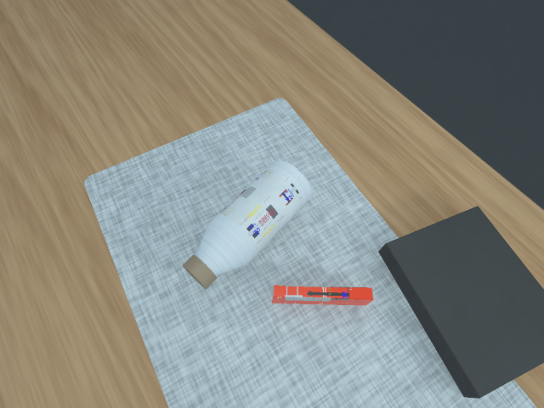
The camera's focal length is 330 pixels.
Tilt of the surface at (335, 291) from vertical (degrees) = 88
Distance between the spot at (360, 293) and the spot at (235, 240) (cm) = 11.9
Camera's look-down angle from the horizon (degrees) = 62
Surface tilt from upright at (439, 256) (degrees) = 90
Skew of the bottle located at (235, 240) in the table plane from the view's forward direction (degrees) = 39
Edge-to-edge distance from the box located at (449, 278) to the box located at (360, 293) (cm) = 3.4
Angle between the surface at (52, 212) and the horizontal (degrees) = 0
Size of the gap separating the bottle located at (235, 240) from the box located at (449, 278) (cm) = 8.4
